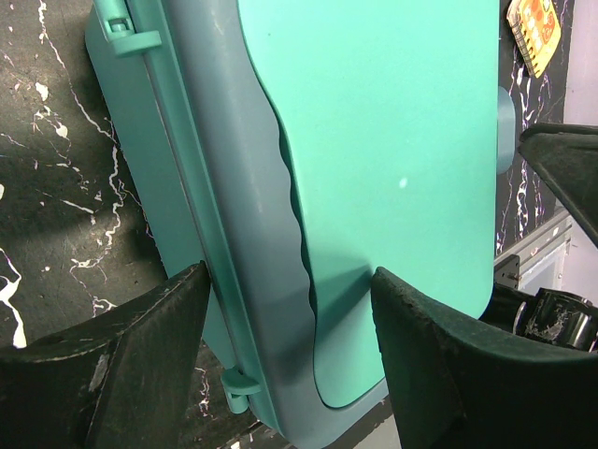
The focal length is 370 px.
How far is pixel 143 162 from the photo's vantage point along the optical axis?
0.173 meters

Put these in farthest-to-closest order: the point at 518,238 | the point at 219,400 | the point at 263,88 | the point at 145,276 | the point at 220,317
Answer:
the point at 518,238
the point at 219,400
the point at 145,276
the point at 220,317
the point at 263,88

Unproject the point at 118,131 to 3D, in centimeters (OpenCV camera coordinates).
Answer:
(-9.7, -5.3, 20.2)

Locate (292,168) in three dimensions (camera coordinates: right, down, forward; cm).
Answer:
(0.0, -1.8, 11.5)

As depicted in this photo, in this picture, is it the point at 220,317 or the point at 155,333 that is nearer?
the point at 155,333

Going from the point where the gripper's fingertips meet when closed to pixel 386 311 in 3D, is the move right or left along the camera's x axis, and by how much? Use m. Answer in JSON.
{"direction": "right", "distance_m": 0.033}

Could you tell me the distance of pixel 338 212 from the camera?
0.130m

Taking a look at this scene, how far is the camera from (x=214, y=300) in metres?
0.143

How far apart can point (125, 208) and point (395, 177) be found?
0.174 m

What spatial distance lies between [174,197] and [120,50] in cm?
5.7

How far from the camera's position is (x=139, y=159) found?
17.7 cm

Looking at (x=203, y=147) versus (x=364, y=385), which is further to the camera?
(x=364, y=385)

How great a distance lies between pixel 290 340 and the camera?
0.129 m

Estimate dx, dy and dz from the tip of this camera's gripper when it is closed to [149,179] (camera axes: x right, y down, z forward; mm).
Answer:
(-66, -42, 24)

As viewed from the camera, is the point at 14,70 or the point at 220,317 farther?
the point at 14,70

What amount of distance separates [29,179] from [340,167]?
0.181 meters

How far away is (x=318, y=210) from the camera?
0.409 feet

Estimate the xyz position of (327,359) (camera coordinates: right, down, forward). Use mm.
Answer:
(14, 52, 142)

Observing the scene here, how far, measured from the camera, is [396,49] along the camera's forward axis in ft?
0.428

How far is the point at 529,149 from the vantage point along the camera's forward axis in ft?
0.609

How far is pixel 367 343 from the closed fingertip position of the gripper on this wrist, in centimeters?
4.6

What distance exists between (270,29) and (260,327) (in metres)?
0.092

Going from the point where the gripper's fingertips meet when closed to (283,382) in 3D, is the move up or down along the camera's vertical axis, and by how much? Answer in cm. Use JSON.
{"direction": "down", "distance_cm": 3.7}

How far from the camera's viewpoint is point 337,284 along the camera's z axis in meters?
0.137

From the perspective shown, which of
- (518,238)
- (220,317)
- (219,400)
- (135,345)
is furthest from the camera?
(518,238)

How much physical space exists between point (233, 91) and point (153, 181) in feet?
0.276

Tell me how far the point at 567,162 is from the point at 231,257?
17.2 centimetres
